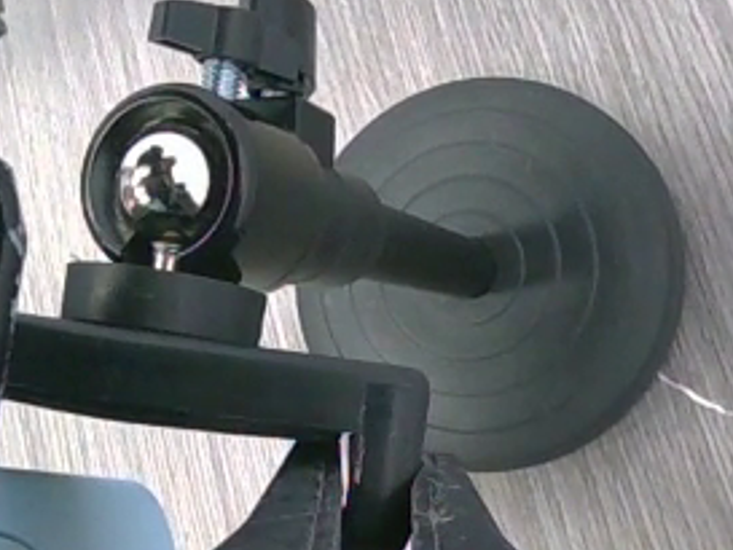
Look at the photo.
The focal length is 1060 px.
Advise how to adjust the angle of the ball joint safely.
Support the attached arm while loosening the clamp knob, set the angle, then tighten the knob again.
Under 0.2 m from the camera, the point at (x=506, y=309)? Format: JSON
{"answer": false}
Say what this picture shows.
A black stand with a round base, a post and a shiny ball joint sits on a grey, streaked surface, with dark gripper parts and part of a blue object at the edges.
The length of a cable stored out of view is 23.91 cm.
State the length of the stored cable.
The stored cable is 23.91 cm long.
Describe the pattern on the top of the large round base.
It has thin concentric rings spreading out from around the post.
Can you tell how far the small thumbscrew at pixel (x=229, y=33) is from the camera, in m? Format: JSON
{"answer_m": 0.159}
